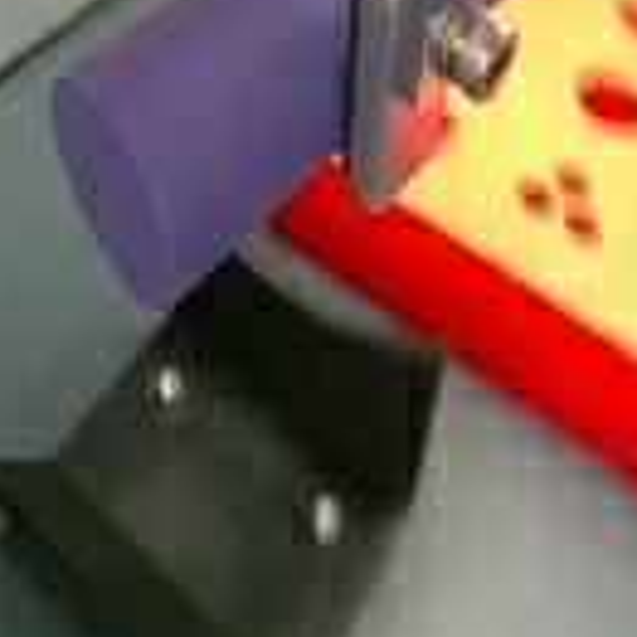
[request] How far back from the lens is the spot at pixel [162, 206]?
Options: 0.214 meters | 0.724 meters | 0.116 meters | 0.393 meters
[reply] 0.116 meters
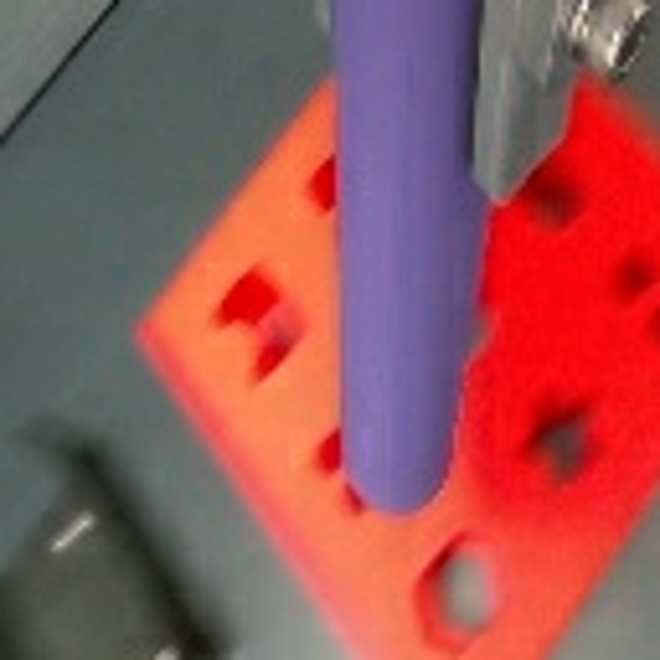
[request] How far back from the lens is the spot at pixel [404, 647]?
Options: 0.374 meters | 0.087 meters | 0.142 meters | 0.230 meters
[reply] 0.374 meters
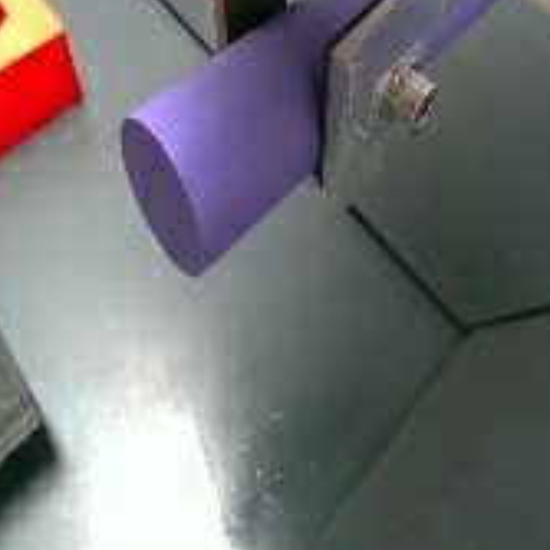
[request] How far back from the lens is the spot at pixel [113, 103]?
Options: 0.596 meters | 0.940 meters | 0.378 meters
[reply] 0.378 meters
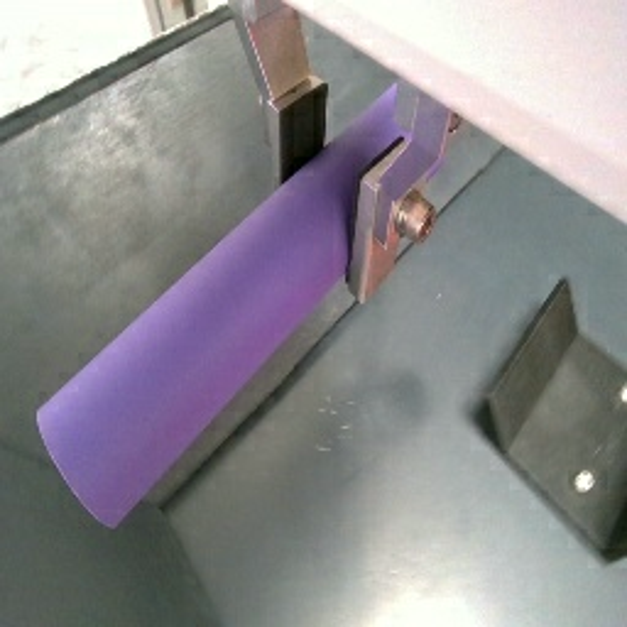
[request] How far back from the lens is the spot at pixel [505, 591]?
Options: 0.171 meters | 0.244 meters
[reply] 0.244 meters
